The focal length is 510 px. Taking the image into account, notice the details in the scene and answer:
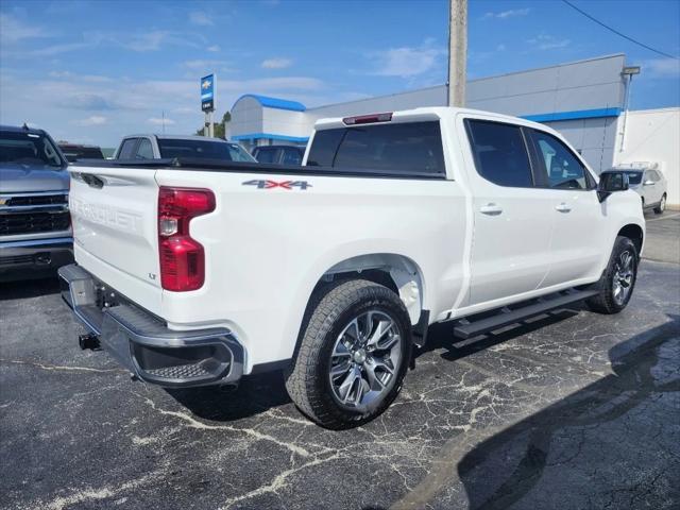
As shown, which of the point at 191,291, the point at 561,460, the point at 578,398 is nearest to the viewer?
the point at 191,291

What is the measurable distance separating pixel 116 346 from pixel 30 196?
372 cm

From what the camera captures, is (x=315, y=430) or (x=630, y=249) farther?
(x=630, y=249)

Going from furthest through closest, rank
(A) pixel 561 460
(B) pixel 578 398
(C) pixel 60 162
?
(C) pixel 60 162, (B) pixel 578 398, (A) pixel 561 460

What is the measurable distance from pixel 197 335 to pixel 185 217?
57 cm

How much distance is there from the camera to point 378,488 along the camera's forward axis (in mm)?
2600

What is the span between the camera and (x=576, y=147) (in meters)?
20.7

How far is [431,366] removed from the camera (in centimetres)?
423

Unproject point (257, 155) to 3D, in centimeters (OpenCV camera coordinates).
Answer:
(-197, -237, 1211)

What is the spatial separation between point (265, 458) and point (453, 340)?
2518mm

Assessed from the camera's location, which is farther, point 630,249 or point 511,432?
point 630,249

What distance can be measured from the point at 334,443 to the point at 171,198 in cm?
170

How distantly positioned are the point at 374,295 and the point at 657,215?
20.2 metres

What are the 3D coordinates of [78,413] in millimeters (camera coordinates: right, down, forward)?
(-1712, 1038, 3314)

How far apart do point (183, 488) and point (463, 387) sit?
7.03ft

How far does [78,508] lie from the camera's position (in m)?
2.42

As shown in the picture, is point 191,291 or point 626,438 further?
point 626,438

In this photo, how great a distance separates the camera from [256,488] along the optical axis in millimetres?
2588

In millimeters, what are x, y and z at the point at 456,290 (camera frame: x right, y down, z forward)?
(850, 260, 3705)

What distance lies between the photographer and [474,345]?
15.4 ft

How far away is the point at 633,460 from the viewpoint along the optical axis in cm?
289

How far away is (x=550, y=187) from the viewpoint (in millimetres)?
4496

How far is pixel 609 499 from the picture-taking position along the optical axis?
254cm
